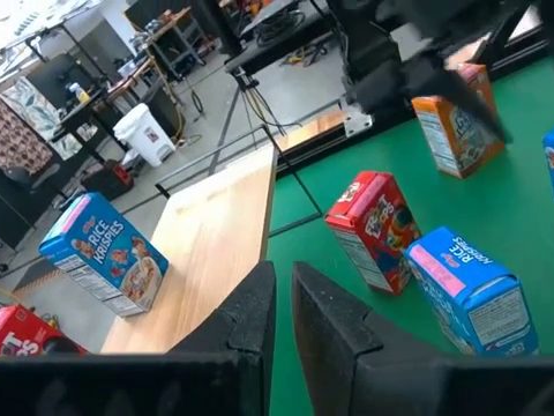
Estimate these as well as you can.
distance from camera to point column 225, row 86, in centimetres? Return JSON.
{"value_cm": 485.8}
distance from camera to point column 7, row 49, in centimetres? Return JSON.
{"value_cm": 442.0}
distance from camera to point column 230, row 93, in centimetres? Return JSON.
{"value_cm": 456.2}
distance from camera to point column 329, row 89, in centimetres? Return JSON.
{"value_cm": 321.0}
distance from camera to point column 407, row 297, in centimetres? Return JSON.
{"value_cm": 41.8}
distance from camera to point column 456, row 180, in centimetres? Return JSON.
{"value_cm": 50.8}
